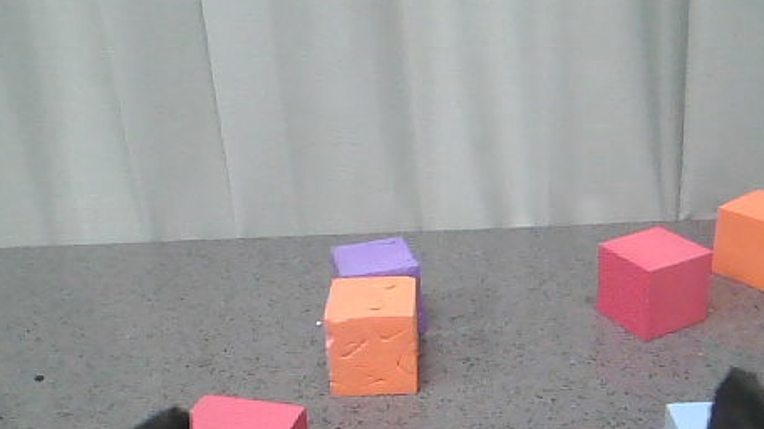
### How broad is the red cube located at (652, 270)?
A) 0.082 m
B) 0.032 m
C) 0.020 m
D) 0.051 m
A) 0.082 m

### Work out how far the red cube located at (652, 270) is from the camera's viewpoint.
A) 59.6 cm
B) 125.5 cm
A) 59.6 cm

